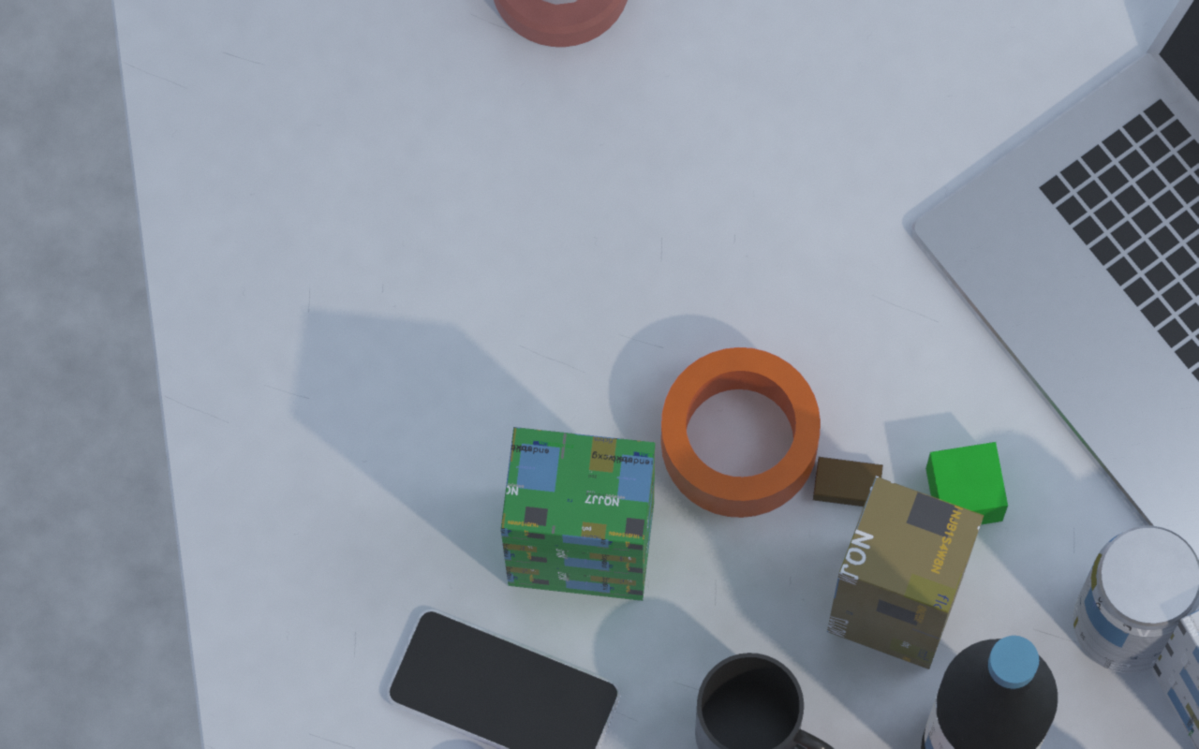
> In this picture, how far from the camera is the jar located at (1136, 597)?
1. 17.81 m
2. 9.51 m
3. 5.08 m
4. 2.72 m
4
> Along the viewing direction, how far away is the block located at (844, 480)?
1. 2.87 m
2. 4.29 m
1
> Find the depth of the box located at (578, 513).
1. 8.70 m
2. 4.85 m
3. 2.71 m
3
